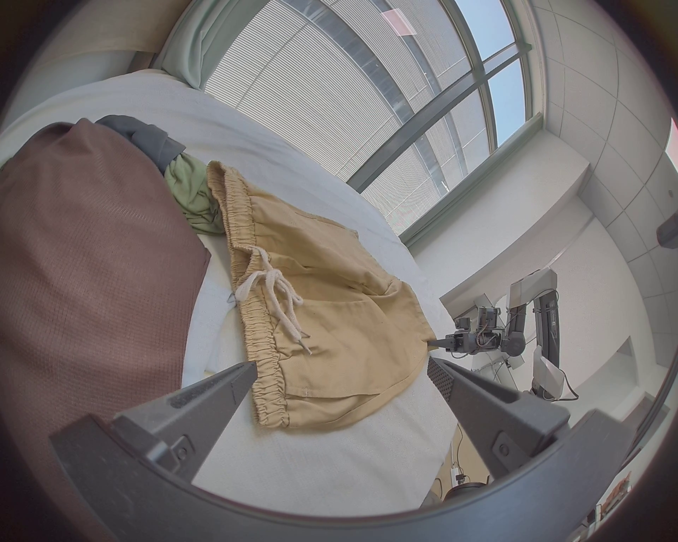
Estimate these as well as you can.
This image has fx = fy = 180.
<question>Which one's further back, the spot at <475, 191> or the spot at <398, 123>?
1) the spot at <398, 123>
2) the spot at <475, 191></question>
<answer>2</answer>
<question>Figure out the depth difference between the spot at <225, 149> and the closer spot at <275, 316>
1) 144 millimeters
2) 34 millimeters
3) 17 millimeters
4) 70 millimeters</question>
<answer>1</answer>
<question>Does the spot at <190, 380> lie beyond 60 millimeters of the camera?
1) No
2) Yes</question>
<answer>2</answer>
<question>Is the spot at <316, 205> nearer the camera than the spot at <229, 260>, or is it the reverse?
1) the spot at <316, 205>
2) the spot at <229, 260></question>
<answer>2</answer>
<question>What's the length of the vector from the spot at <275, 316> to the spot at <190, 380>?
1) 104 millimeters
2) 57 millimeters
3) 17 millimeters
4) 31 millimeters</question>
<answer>1</answer>
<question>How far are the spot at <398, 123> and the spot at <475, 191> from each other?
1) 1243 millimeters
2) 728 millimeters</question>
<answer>1</answer>
